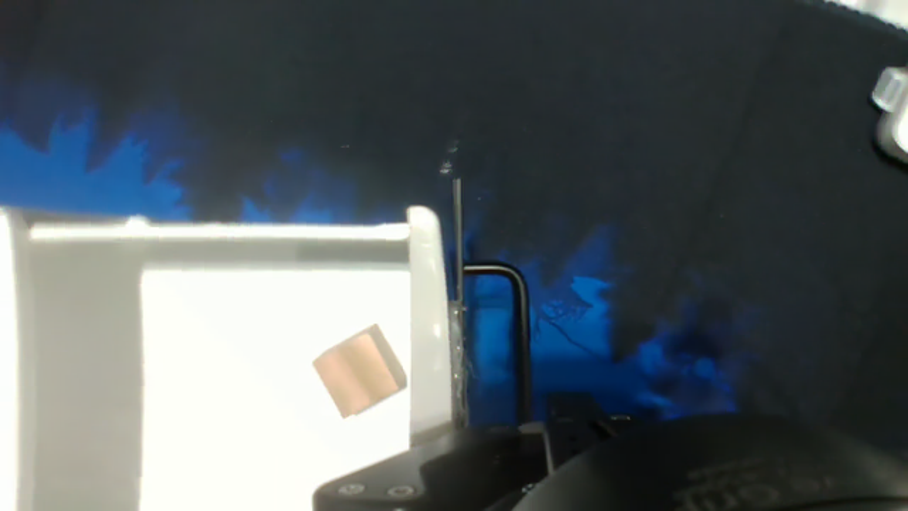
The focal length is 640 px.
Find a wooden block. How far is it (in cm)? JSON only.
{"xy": [358, 368], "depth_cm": 28.9}
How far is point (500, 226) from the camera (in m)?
0.42
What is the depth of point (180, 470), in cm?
32.2
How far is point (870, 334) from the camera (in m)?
0.41
